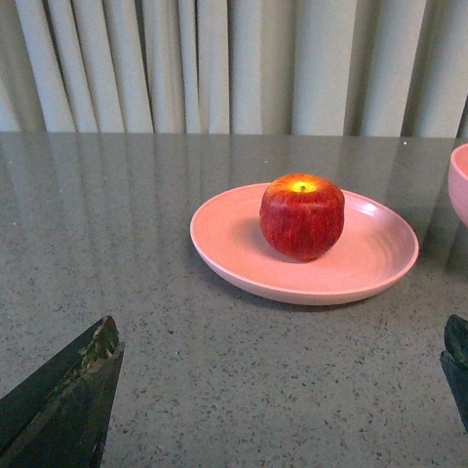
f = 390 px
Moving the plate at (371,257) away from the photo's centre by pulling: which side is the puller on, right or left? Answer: Right.
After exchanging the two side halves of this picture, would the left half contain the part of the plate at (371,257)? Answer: Yes.
